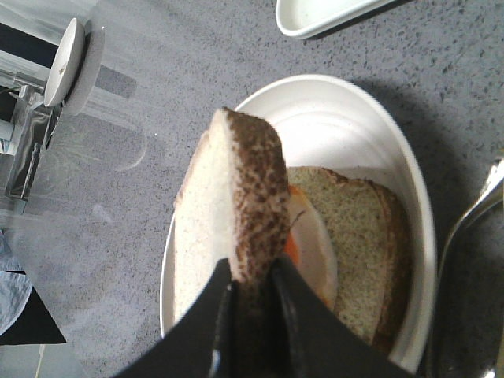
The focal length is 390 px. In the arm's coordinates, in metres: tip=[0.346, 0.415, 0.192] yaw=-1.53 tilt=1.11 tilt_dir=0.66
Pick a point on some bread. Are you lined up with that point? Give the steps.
Bread: at (363, 214)
Going straight down, the gripper lands at: (378, 303)
Error right in the image ≈ 0.001 m
Error up in the image ≈ 0.036 m
Image right, in the arm's axes = (cos(yaw), sin(yaw)) = (cos(-1.53), sin(-1.53)) = (0.041, -0.999)
Image up, in the arm's axes = (-sin(yaw), cos(yaw)) = (0.999, 0.041)
Move = error right × image right + error up × image up = 0.001 × (0.041, -0.999) + 0.036 × (0.999, 0.041) = (0.036, 0.000) m
Target = tip + move = (0.346, 0.415) + (0.036, 0.000) = (0.382, 0.415) m
Distance to move = √(0.036² + 0.000²) = 0.036 m
Lined up (within 0.02 m)? 0.036 ≥ 0.02, so no
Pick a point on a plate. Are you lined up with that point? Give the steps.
Plate: at (329, 124)
Going straight down, the gripper lands at: (378, 303)
Error right in the image ≈ -0.019 m
Error up in the image ≈ 0.098 m
Image right, in the arm's axes = (cos(yaw), sin(yaw)) = (cos(-1.53), sin(-1.53)) = (0.041, -0.999)
Image up, in the arm's axes = (-sin(yaw), cos(yaw)) = (0.999, 0.041)
Move = error right × image right + error up × image up = -0.019 × (0.041, -0.999) + 0.098 × (0.999, 0.041) = (0.097, 0.023) m
Target = tip + move = (0.346, 0.415) + (0.097, 0.023) = (0.443, 0.438) m
Distance to move = √(0.097² + 0.023²) = 0.100 m
Lined up (within 0.02 m)? 0.100 ≥ 0.02, so no
